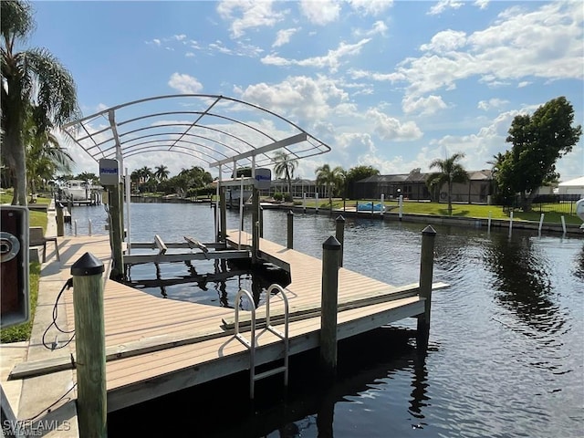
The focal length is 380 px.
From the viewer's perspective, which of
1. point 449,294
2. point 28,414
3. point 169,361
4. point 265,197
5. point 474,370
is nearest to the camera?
point 28,414

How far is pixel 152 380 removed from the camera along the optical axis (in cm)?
421

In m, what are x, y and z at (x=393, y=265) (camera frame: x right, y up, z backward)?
(4.06, -1.87, -15.29)

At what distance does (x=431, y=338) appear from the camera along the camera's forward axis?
7891mm

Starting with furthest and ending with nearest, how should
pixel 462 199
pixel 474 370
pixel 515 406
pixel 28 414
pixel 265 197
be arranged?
pixel 265 197, pixel 462 199, pixel 474 370, pixel 515 406, pixel 28 414

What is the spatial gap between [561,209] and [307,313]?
37729 mm

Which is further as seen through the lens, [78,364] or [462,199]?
[462,199]

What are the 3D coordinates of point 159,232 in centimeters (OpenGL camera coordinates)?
(-865, -86, -2498)

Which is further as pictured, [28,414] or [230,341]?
[230,341]

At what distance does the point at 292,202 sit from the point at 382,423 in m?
56.4

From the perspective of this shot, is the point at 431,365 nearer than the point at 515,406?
No

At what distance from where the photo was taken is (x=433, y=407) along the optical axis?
5465mm

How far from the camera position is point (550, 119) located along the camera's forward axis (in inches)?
1405

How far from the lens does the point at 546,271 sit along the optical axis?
14406 mm

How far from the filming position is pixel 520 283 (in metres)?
12.6

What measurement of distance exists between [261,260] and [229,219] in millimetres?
25407

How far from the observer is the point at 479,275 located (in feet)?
45.1

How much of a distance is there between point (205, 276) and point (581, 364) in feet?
33.7

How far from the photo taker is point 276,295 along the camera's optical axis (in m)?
8.13

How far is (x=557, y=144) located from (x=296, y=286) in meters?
37.6

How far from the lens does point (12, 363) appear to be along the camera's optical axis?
14.4 feet

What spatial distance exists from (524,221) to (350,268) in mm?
21648

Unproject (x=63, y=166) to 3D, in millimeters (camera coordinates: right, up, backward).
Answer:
(-23734, 5448, -39812)
